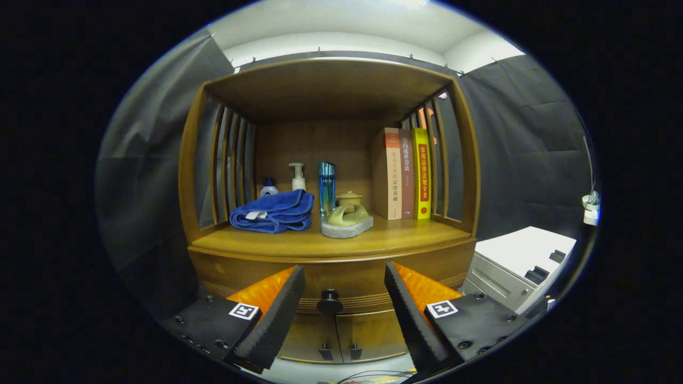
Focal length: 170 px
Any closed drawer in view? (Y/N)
Y.
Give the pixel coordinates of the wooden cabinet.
(464, 176)
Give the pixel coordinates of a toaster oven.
The camera can't see the toaster oven from here.
